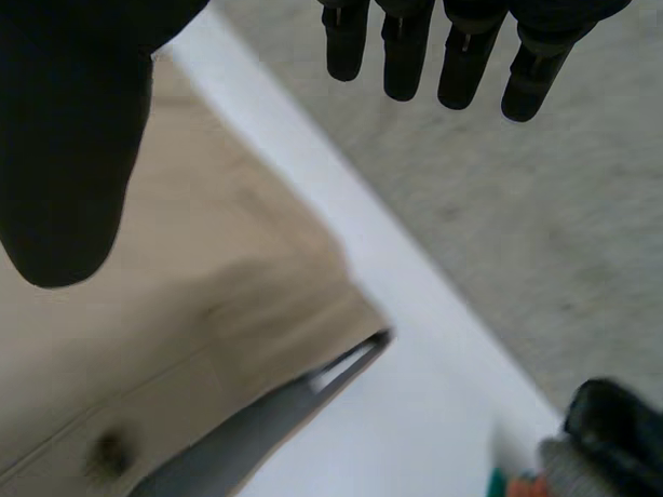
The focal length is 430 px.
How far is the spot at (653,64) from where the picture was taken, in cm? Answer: 49.5
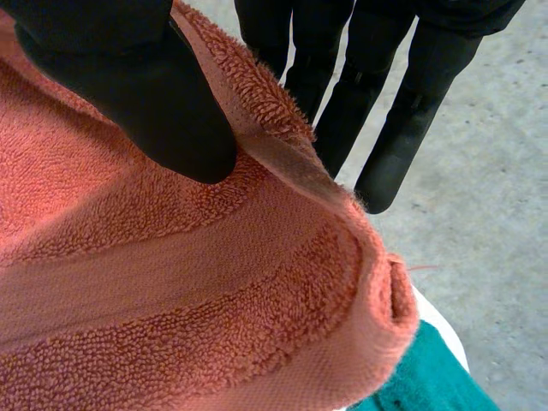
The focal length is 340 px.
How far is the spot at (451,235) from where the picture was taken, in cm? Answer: 60.3
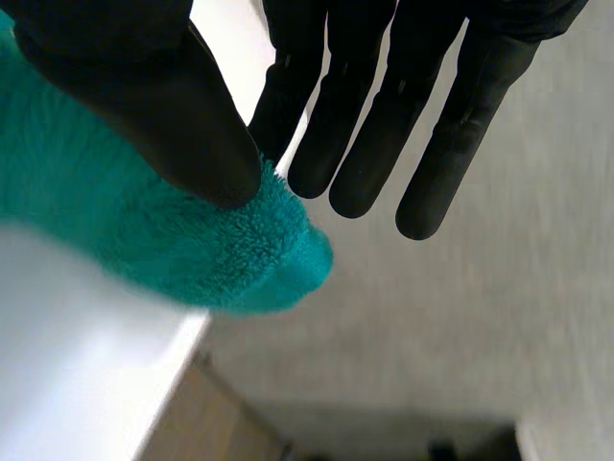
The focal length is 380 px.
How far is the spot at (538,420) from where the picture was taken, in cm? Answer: 100.3
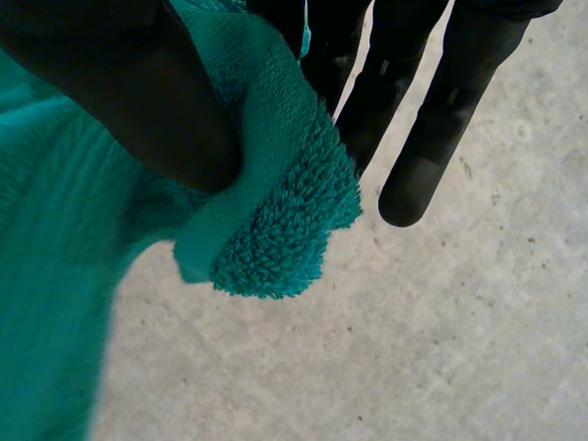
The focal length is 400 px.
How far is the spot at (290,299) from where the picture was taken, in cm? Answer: 60.1
